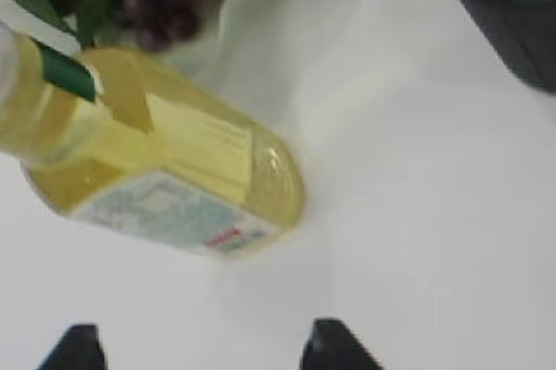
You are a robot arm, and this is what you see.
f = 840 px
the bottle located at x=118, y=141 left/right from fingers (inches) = left by 1.0
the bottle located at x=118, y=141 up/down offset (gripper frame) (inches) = down by 1.6
